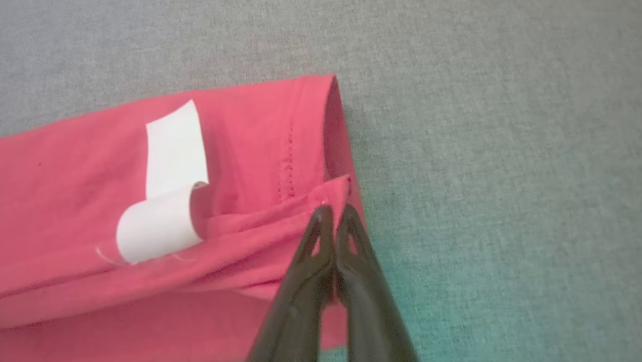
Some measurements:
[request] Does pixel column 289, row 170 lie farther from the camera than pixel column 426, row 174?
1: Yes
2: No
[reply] 2
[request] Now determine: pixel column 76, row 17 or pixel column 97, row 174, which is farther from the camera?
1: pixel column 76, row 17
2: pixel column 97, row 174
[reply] 1
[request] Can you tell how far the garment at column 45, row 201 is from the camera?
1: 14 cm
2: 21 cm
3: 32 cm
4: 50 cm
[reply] 1
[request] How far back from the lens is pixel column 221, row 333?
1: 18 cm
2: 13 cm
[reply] 2
